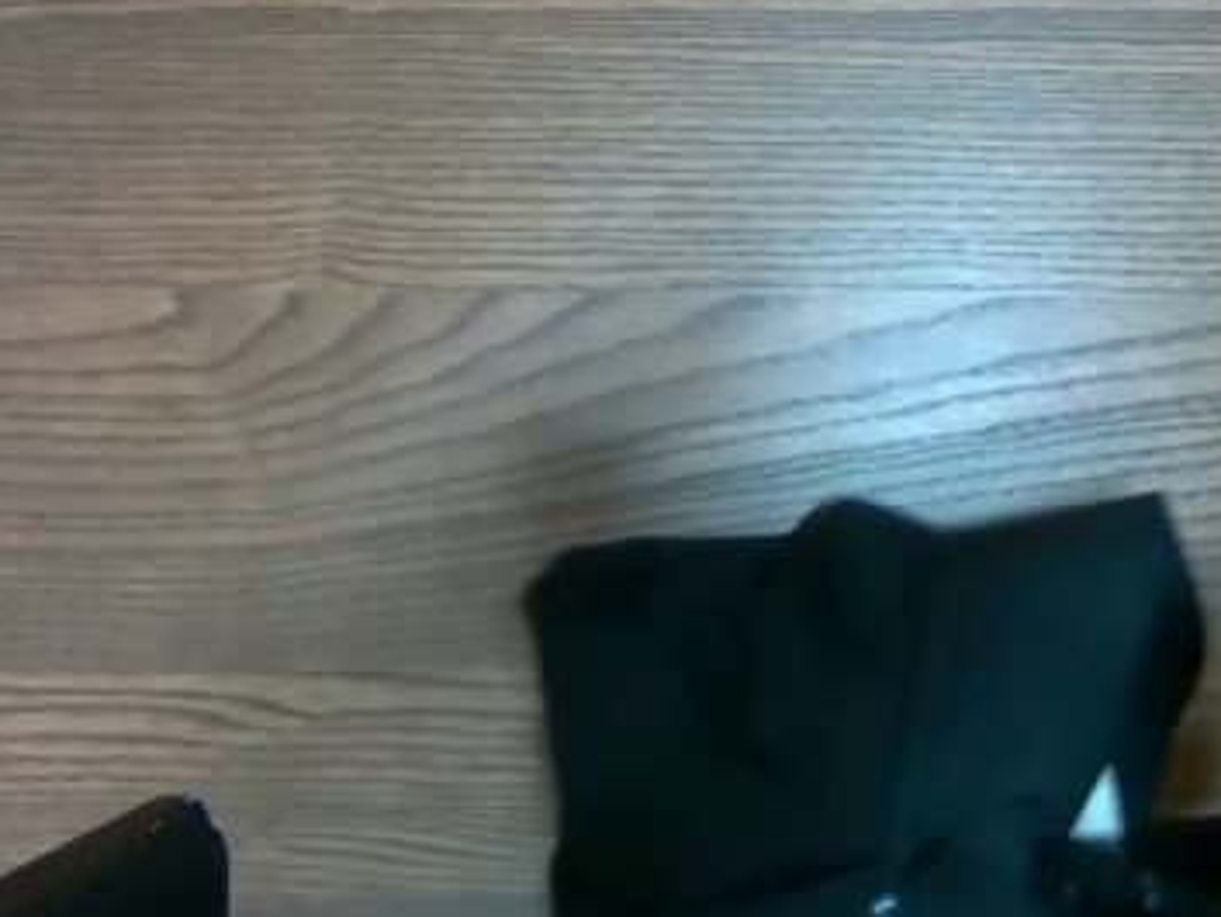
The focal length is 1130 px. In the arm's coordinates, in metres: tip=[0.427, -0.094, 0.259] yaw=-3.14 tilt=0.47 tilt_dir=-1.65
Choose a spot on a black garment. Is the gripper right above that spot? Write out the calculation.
Black garment: pixel (852, 690)
Going straight down, the gripper lands at: (729, 586)
Error right in the picture: about 0.038 m
Error up in the picture: about -0.030 m
Picture right, in the arm's axes = (cos(yaw), sin(yaw)) = (cos(-3.14), sin(-3.14)) = (-1.000, -0.002)
Picture up, in the arm's axes = (-sin(yaw), cos(yaw)) = (0.002, -1.000)
Move = error right * picture right + error up * picture up = 0.038 * (-1.000, -0.002) + (-0.030) * (0.002, -1.000) = (-0.038, 0.030) m
Goal = tip + move = (0.427, -0.094) + (-0.038, 0.030) = (0.389, -0.064) m
Distance to move = sqrt((-0.038)^2 + 0.030^2) = 0.048 m
Lined up (within 0.02 m)? 0.048 >= 0.02, so no
